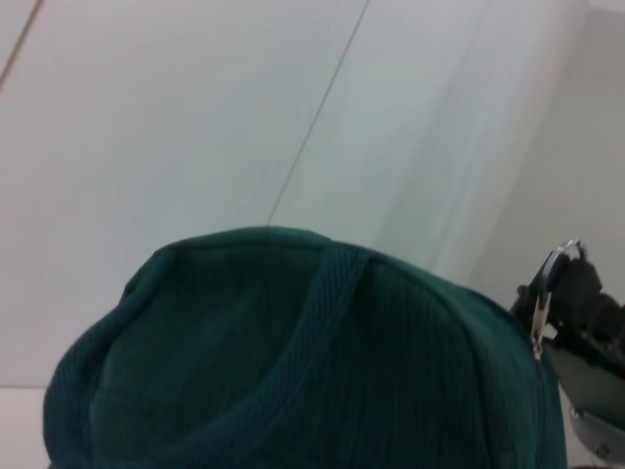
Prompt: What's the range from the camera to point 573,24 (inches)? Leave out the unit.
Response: 53.6

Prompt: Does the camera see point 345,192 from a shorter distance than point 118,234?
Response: No.

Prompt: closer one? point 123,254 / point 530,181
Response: point 123,254

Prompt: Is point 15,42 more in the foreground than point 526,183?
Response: Yes.

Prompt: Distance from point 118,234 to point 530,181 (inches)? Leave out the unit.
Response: 46.3

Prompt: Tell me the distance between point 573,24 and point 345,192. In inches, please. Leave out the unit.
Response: 34.2

